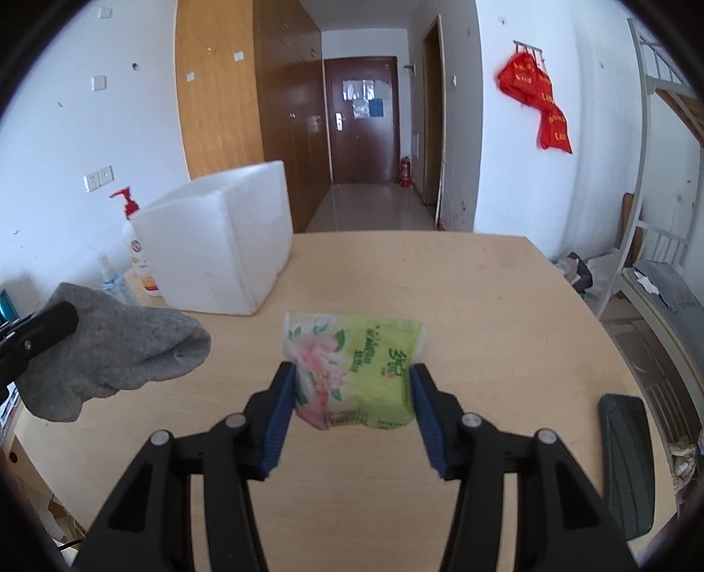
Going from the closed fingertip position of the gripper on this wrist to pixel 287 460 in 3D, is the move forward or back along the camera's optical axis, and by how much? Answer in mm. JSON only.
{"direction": "forward", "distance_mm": 50}

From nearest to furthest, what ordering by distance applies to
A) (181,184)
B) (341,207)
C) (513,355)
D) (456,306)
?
(513,355) → (456,306) → (181,184) → (341,207)

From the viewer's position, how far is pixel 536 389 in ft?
0.689

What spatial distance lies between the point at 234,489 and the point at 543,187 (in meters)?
1.847

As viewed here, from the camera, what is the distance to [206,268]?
283 millimetres

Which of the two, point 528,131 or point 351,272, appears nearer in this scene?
point 351,272

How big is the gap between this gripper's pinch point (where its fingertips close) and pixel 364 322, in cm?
2.6

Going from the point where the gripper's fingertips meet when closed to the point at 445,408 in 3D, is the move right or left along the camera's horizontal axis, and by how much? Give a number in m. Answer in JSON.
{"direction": "right", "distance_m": 0.030}

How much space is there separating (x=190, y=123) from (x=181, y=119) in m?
0.085

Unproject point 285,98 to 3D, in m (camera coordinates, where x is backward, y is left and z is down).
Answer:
(-1.610, 0.520, -1.547)

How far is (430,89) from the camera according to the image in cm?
202.7

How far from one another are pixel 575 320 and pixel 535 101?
55.40 inches

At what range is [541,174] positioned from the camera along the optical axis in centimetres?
120.0

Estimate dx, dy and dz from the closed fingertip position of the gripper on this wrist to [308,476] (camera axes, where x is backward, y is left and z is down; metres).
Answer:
(-0.040, 0.035, 0.096)

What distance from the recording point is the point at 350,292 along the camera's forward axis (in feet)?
1.157

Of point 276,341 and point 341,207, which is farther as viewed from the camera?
point 341,207

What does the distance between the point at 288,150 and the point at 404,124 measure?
2259 millimetres

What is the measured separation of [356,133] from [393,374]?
4006 mm

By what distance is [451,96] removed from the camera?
146.1 cm

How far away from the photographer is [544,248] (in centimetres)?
150.0

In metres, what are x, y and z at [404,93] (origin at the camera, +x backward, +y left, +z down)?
(-2.895, -0.706, -2.849)

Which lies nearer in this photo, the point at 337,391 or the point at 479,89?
the point at 337,391

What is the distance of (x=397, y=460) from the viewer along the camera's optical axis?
0.582 feet

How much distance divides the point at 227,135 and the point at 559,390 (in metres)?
1.832

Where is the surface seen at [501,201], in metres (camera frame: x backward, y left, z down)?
(-1.356, -0.884, -0.581)

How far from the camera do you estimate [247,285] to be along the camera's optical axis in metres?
0.303

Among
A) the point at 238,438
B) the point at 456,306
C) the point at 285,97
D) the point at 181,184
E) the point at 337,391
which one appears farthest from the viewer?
the point at 285,97
